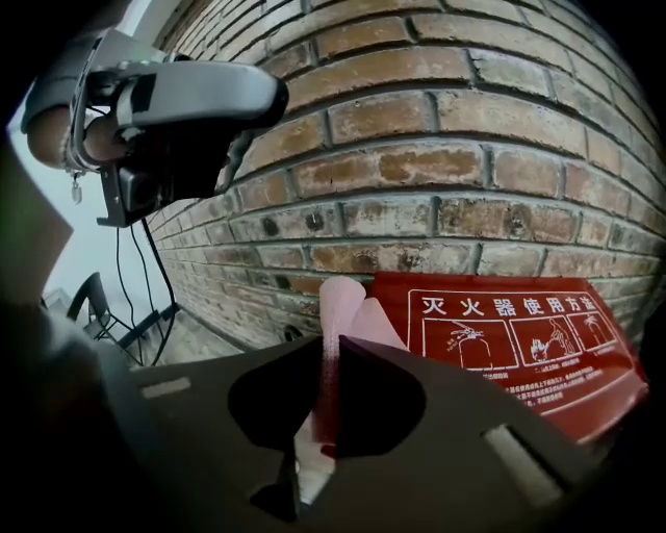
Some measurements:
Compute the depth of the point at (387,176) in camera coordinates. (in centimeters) About 16.3 cm from the camera.
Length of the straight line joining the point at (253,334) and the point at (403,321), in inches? Best guess: 24.4 in.
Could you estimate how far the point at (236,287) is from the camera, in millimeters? That's 415 mm.
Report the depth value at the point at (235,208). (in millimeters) Close to 268 mm.
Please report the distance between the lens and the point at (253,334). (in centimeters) Depth: 55.9 cm.
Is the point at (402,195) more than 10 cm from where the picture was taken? yes
